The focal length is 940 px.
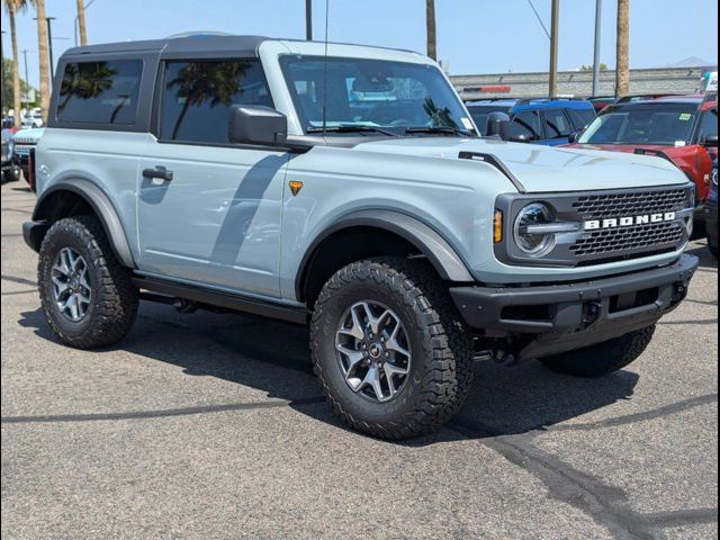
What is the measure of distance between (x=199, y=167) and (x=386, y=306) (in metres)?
1.54

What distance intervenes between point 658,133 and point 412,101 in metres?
6.81

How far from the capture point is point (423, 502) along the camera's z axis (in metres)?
3.79

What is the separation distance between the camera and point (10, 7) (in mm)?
49156

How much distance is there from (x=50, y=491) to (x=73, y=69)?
143 inches

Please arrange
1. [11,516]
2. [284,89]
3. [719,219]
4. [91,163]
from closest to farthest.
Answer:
[11,516]
[284,89]
[91,163]
[719,219]

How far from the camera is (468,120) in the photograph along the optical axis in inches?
234

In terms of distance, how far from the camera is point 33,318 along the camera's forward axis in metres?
7.24

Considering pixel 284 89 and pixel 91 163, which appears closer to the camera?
pixel 284 89

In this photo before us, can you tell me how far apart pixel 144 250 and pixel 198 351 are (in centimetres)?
87

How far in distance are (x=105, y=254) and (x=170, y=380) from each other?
102 cm

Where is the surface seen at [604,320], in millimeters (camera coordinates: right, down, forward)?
(1109, 227, 4277)

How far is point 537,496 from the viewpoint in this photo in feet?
12.6

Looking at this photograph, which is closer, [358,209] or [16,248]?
[358,209]

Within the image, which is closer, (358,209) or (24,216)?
(358,209)

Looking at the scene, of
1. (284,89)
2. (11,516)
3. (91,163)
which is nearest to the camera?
(11,516)

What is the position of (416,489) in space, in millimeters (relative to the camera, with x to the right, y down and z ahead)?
(236, 915, 3926)

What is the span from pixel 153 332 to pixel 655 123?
7.42 meters

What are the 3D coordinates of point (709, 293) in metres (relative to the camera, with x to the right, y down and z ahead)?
(3.16, 0.21, 8.52)

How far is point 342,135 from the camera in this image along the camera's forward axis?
5.04m

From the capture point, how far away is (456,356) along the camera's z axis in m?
4.32

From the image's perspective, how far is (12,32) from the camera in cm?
5484

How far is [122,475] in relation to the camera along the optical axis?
13.1ft
